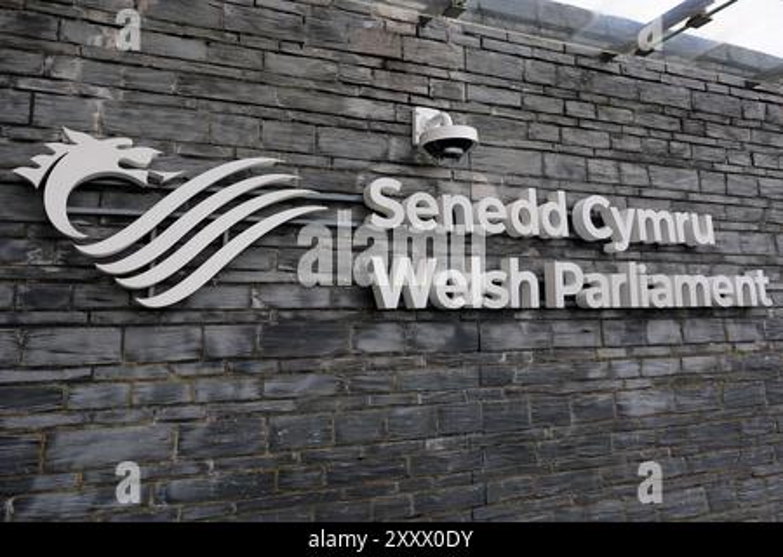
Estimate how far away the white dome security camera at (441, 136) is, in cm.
251.4
